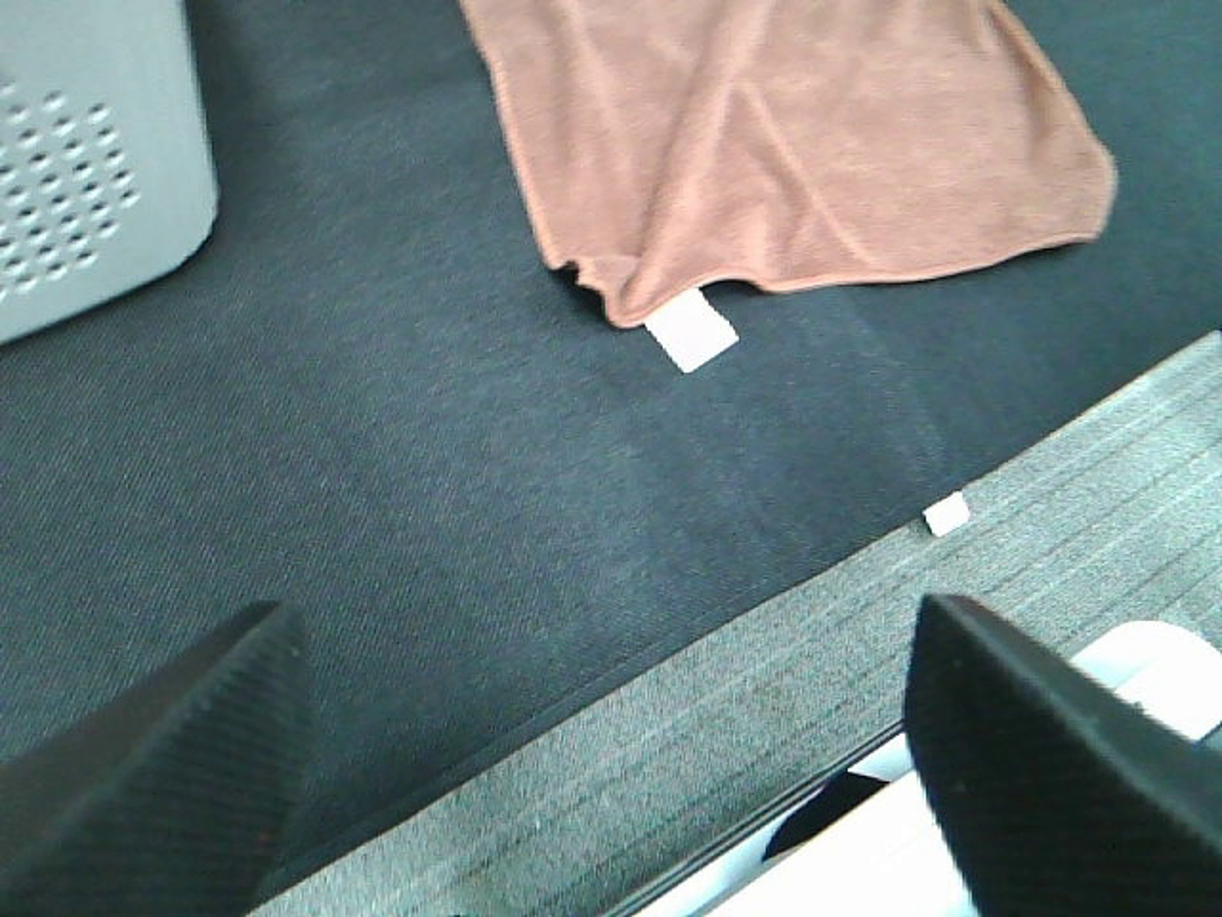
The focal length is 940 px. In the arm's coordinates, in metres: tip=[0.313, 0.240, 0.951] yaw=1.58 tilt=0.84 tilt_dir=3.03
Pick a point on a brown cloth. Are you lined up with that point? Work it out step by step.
Brown cloth: at (778, 144)
Spot straight below the gripper: (449, 862)
Error right in the image ≈ 0.122 m
Error up in the image ≈ 0.312 m
Image right, in the arm's axes = (cos(yaw), sin(yaw)) = (cos(1.58), sin(1.58)) = (-0.009, 1.000)
Image up, in the arm's axes = (-sin(yaw), cos(yaw)) = (-1.000, -0.009)
Move = error right × image right + error up × image up = 0.122 × (-0.009, 1.000) + 0.312 × (-1.000, -0.009) = (-0.313, 0.119) m
New position = tip + move = (0.313, 0.240) + (-0.313, 0.119) = (0.000, 0.359) m
Distance to move = √((-0.313)² + 0.119²) = 0.335 m
Lined up (within 0.02 m)? 0.335 ≥ 0.02, so no
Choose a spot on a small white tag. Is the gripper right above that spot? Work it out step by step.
Small white tag: at (694, 333)
Spot straight below the gripper: (449, 862)
Error right in the image ≈ 0.075 m
Error up in the image ≈ 0.195 m
Image right, in the arm's axes = (cos(yaw), sin(yaw)) = (cos(1.58), sin(1.58)) = (-0.009, 1.000)
Image up, in the arm's axes = (-sin(yaw), cos(yaw)) = (-1.000, -0.009)
Move = error right × image right + error up × image up = 0.075 × (-0.009, 1.000) + 0.195 × (-1.000, -0.009) = (-0.196, 0.073) m
New position = tip + move = (0.313, 0.240) + (-0.196, 0.073) = (0.117, 0.313) m
Distance to move = √((-0.196)² + 0.073²) = 0.209 m
Lined up (within 0.02 m)? 0.209 ≥ 0.02, so no
